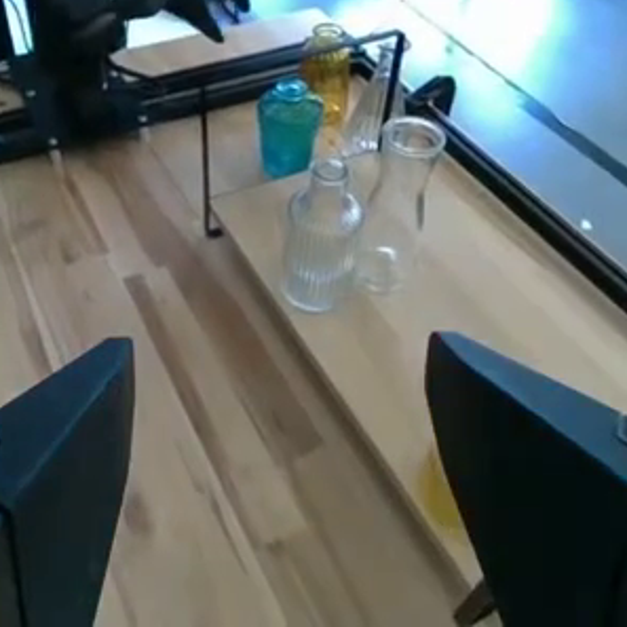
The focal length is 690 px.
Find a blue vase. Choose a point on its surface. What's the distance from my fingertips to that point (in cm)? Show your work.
Where the fingertips would meet: pixel (284, 362), depth ≈ 10.9 cm
Blue vase: pixel (292, 106), depth ≈ 69.2 cm
Forward = object depth - fingertip depth = 69.2 - 10.9 = 58.3 cm
Right of the fingertips ≈ 6.5 cm
Down from the fingertips ≈ -15.9 cm
Distance = √(forward² + right² + down²) = √(58.3² + 6.5² + (-15.9)²) = 60.8 cm
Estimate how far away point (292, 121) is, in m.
0.699
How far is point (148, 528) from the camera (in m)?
0.483
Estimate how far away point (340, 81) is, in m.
0.809
